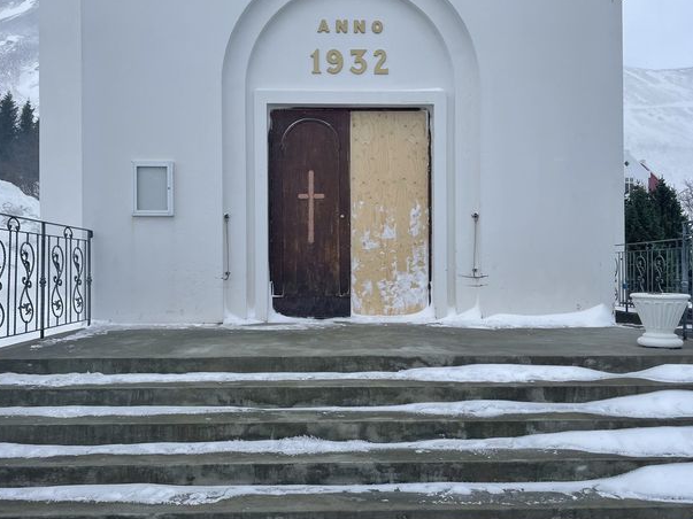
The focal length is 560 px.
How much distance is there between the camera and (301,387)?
402cm

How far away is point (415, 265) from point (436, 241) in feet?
1.30

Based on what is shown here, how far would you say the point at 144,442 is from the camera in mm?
3666

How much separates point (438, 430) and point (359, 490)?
28.1 inches

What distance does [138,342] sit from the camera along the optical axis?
5133 millimetres

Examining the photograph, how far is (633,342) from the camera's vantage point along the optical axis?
517cm

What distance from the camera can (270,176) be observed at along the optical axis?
6920mm

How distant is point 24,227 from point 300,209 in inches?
650

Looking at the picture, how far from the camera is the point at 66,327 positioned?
21.8ft

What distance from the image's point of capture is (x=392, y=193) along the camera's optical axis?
7.04 m

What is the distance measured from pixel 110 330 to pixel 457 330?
3757 mm

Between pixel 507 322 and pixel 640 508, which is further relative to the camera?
pixel 507 322

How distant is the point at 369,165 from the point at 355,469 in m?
4.34

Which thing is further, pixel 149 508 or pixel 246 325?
pixel 246 325

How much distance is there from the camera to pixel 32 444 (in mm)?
3650

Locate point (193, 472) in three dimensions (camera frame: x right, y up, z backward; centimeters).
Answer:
(-93, -130, -339)

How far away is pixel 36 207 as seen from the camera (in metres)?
21.4

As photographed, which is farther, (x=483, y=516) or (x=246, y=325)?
(x=246, y=325)

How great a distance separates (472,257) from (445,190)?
0.90 metres

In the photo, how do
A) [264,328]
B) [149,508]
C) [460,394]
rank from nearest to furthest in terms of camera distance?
[149,508]
[460,394]
[264,328]

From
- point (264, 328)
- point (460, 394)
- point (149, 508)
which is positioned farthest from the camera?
point (264, 328)

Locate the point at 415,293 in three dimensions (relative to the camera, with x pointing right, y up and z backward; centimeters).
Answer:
(86, -43, -704)

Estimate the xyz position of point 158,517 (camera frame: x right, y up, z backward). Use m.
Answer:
(-1.04, -1.43, -3.07)
